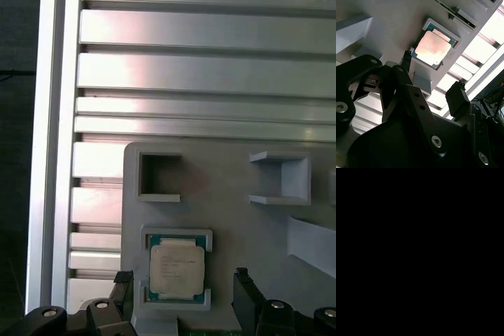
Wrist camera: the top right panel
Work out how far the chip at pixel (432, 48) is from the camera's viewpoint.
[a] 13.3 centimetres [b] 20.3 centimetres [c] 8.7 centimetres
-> [b] 20.3 centimetres
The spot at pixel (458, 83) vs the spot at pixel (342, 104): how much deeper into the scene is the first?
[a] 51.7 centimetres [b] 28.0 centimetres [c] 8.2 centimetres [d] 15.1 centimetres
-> [c] 8.2 centimetres
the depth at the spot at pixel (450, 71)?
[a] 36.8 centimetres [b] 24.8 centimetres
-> [b] 24.8 centimetres
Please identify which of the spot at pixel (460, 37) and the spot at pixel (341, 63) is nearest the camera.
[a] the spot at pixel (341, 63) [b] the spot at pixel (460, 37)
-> [b] the spot at pixel (460, 37)
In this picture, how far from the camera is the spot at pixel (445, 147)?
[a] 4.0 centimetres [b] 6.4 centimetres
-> [b] 6.4 centimetres
